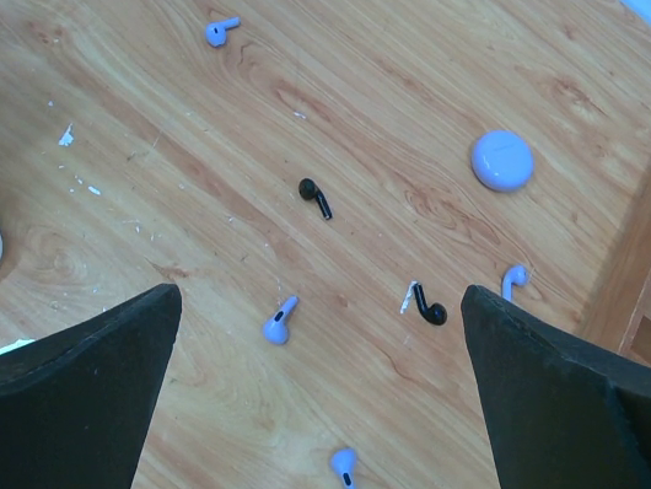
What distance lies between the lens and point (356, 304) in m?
0.325

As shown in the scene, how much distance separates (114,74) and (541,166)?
0.339m

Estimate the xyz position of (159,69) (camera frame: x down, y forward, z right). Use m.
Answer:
(-0.127, 0.347, -0.121)

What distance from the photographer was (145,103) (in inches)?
13.25

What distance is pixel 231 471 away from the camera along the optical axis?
28.0 centimetres

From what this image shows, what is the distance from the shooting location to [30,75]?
1.067ft

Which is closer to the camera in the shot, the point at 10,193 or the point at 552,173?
the point at 10,193

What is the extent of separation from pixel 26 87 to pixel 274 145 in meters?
0.169

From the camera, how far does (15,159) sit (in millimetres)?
307

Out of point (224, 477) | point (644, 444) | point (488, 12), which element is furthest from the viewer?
point (488, 12)

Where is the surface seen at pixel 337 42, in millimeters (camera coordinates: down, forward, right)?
(-165, 387, 10)

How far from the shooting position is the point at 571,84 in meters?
0.429

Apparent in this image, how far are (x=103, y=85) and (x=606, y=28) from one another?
1.531ft

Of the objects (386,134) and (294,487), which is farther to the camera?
(386,134)

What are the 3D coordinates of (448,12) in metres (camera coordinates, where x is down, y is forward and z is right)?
(-0.210, 0.423, 0.112)

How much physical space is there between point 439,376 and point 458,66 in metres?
0.260

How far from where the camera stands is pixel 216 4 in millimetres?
374

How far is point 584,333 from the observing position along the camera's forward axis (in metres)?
0.347

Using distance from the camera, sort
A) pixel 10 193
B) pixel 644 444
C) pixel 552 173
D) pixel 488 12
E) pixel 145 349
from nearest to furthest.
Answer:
pixel 644 444, pixel 145 349, pixel 10 193, pixel 552 173, pixel 488 12

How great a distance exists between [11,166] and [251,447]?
0.231m

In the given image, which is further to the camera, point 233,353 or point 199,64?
point 199,64

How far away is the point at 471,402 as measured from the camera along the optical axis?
321mm

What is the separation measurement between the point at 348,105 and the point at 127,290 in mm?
209
